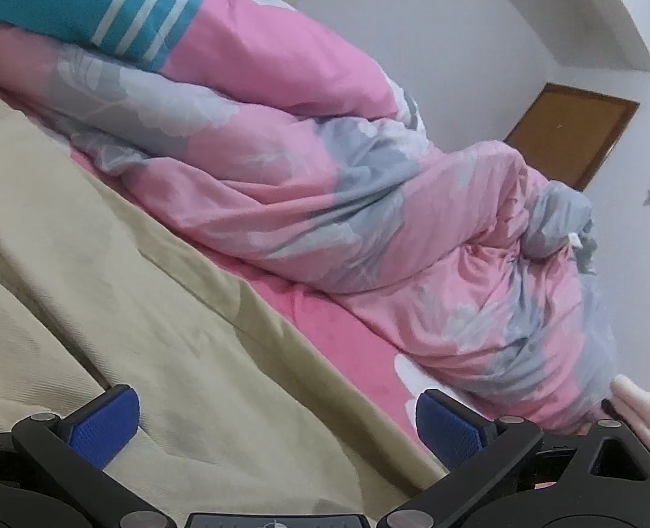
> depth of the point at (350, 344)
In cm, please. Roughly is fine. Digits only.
45
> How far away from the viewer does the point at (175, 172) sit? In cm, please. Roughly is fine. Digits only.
37
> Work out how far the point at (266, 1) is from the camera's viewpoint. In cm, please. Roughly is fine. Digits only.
45
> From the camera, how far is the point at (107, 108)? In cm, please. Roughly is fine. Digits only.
34
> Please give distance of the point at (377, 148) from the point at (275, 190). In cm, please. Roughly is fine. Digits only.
17
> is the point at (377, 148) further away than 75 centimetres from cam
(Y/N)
N.
